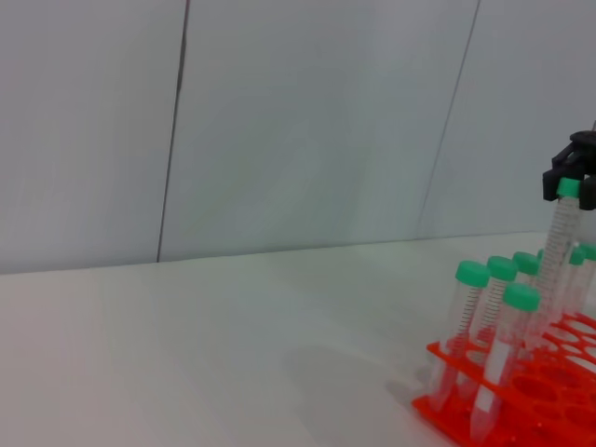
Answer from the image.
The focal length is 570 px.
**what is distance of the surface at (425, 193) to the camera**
79.7 centimetres

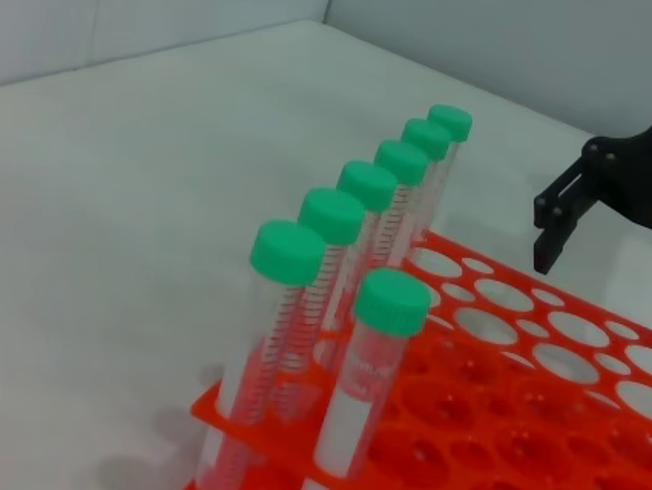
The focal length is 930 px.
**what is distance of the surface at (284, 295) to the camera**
27.5 centimetres

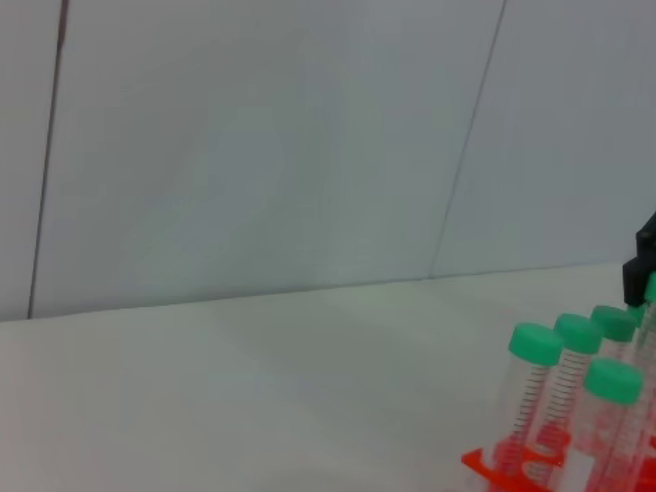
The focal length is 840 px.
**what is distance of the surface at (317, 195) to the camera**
67.4 centimetres

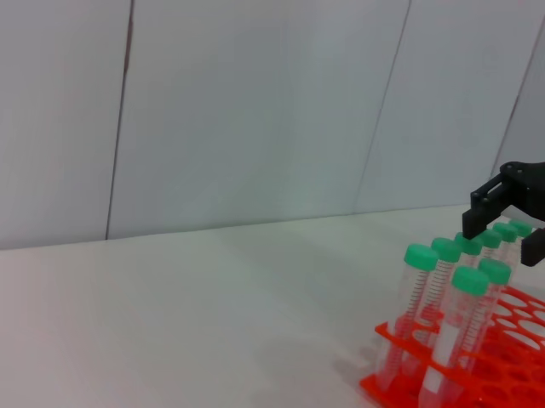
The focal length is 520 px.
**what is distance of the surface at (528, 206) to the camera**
37.0 centimetres

